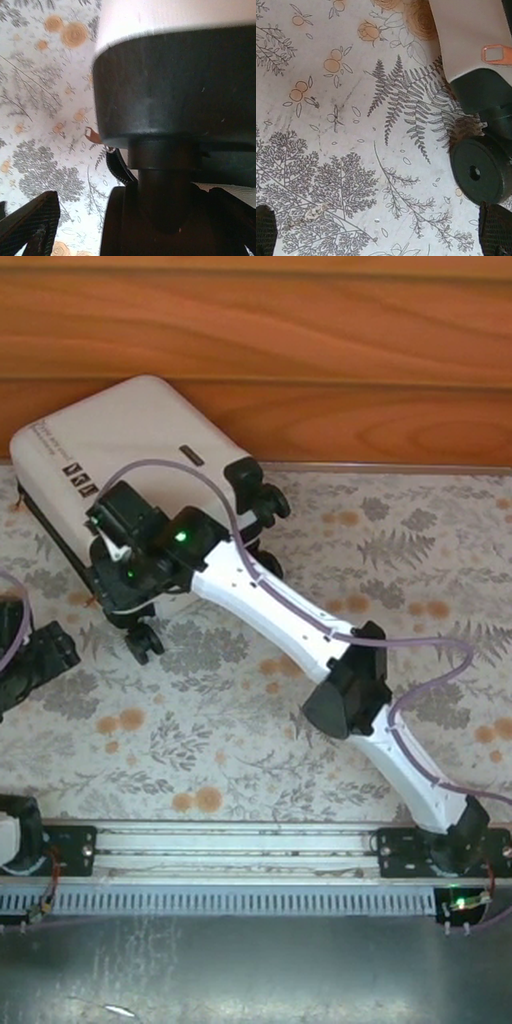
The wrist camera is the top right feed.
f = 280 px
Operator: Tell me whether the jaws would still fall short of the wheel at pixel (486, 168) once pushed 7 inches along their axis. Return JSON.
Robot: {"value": false}
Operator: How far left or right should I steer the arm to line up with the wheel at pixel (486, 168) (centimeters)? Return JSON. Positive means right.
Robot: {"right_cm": 8.1}
